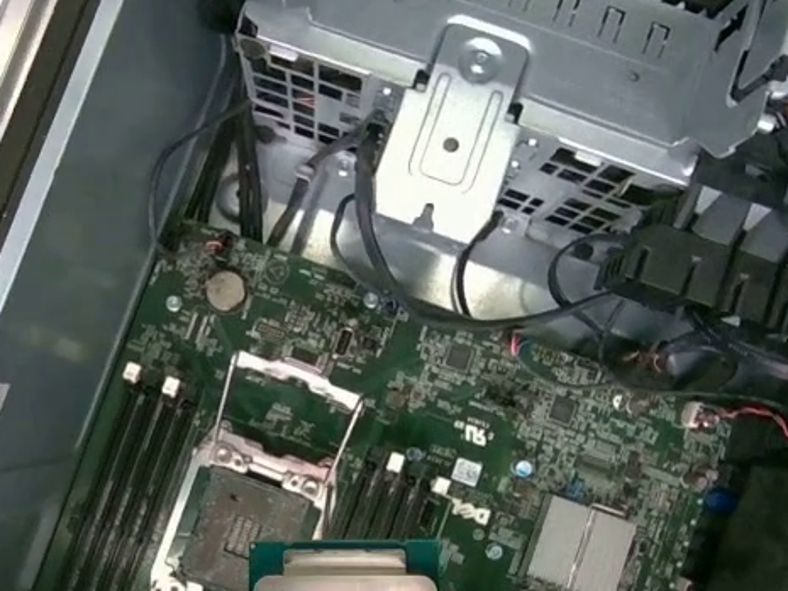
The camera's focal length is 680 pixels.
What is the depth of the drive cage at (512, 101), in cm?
28.5
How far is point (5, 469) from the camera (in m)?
0.263
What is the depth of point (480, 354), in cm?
34.1
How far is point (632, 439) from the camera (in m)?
0.337
